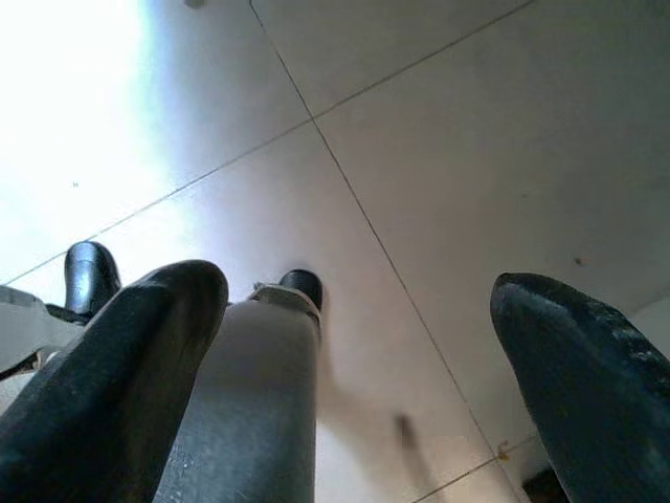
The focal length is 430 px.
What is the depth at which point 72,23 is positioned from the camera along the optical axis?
60.8 centimetres

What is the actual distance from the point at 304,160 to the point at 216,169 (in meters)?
0.127

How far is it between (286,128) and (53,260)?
388mm

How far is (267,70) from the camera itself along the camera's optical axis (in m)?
0.608

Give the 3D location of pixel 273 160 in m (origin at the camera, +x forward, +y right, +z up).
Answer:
(0.608, -0.087, 0.123)

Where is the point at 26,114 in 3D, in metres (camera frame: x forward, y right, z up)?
(0.611, -0.445, 0.190)

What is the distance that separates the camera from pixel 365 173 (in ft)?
1.994

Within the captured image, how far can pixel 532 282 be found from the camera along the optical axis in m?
0.085

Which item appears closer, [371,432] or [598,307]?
[598,307]

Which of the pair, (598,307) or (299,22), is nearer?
(598,307)

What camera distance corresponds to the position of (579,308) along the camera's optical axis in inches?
2.80

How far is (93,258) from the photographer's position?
603 millimetres

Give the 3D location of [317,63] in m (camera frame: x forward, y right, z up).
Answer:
(0.608, -0.024, 0.263)

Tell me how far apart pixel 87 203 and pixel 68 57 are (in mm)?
212

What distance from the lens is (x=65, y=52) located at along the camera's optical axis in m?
0.608

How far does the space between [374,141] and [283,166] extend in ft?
0.443

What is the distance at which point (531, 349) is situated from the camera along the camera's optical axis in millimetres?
83

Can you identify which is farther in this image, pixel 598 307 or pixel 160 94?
pixel 160 94

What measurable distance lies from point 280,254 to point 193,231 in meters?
0.129

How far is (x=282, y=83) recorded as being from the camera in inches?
23.95

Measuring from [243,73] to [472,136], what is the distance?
34.1cm
